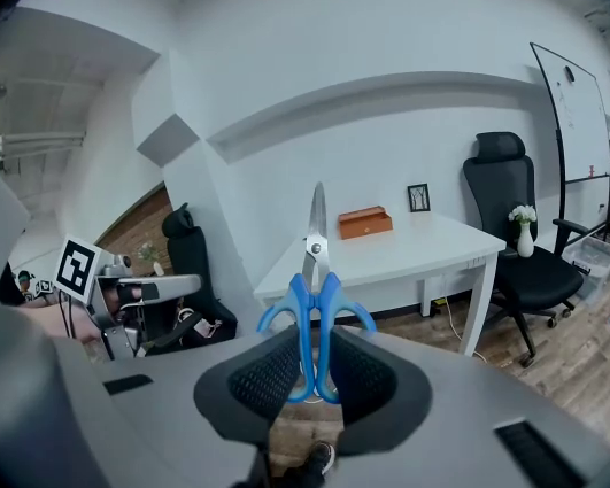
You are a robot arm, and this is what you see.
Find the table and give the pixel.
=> (426, 253)
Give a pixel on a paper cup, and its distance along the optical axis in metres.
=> I can't spot any paper cup.
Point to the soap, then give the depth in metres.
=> No soap in view, so I can't say.
